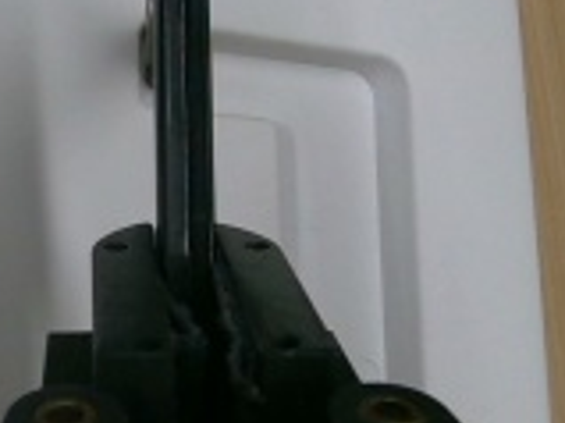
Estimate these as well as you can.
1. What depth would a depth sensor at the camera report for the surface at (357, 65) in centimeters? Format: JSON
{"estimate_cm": 24.9}
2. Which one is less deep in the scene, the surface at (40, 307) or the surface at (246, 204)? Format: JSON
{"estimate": "surface at (40, 307)"}
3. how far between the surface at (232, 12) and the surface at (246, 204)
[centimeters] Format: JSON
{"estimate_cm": 5.5}
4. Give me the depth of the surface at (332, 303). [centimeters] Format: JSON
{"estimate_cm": 23.1}
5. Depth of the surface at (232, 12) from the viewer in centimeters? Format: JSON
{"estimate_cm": 22.4}
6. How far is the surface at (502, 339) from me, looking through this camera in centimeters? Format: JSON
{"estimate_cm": 24.3}
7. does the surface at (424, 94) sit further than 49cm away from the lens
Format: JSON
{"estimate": false}
